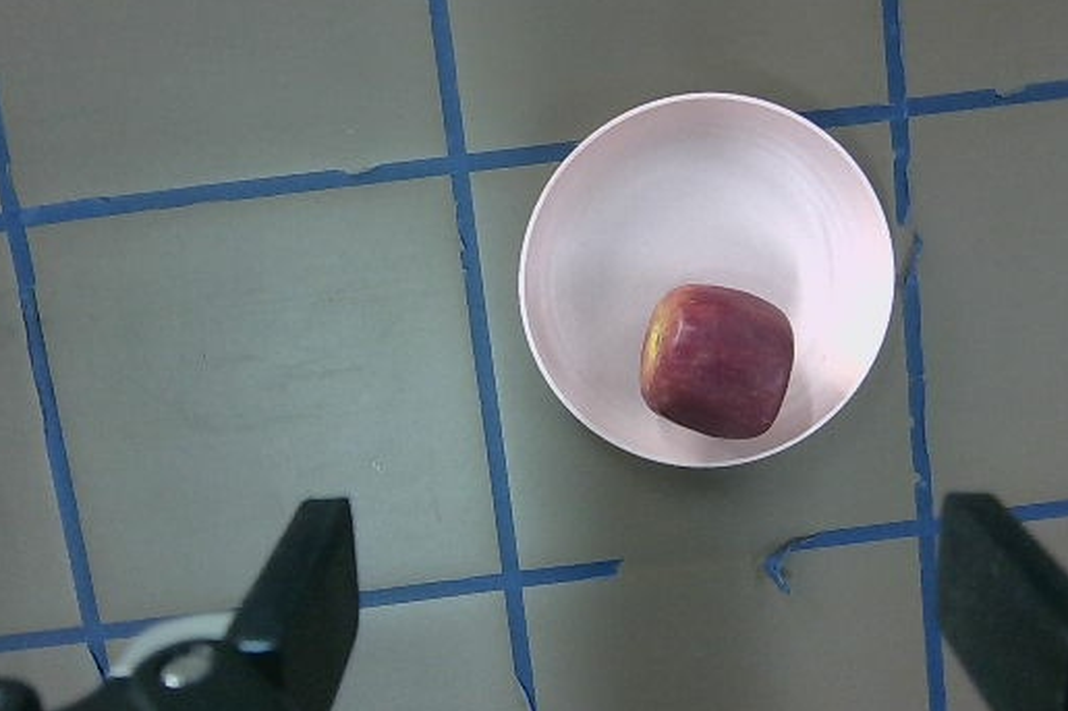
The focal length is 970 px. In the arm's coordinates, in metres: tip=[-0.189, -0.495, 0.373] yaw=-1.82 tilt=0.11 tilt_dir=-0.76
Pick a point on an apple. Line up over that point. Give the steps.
Apple: pixel (716, 351)
Where the gripper would land: (575, 283)
Error right in the image ≈ 0.063 m
Error up in the image ≈ -0.026 m
Image right, in the arm's axes = (cos(yaw), sin(yaw)) = (cos(-1.82), sin(-1.82)) = (-0.247, -0.969)
Image up, in the arm's axes = (-sin(yaw), cos(yaw)) = (0.969, -0.247)
Move = error right × image right + error up × image up = 0.063 × (-0.247, -0.969) + (-0.026) × (0.969, -0.247) = (-0.041, -0.055) m
New position = tip + move = (-0.189, -0.495) + (-0.041, -0.055) = (-0.230, -0.550) m
Distance to move = √((-0.041)² + (-0.055)²) = 0.069 m
Lined up before moving (within 0.02 m)? 0.069 ≥ 0.02, so no
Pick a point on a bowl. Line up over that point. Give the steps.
Bowl: pixel (712, 189)
Where the gripper would land: (575, 283)
Error right in the image ≈ 0.073 m
Error up in the image ≈ 0.049 m
Image right, in the arm's axes = (cos(yaw), sin(yaw)) = (cos(-1.82), sin(-1.82)) = (-0.247, -0.969)
Image up, in the arm's axes = (-sin(yaw), cos(yaw)) = (0.969, -0.247)
Move = error right × image right + error up × image up = 0.073 × (-0.247, -0.969) + 0.049 × (0.969, -0.247) = (0.029, -0.083) m
New position = tip + move = (-0.189, -0.495) + (0.029, -0.083) = (-0.160, -0.578) m
Distance to move = √(0.029² + (-0.083)²) = 0.088 m
Lined up before moving (within 0.02 m)? 0.088 ≥ 0.02, so no
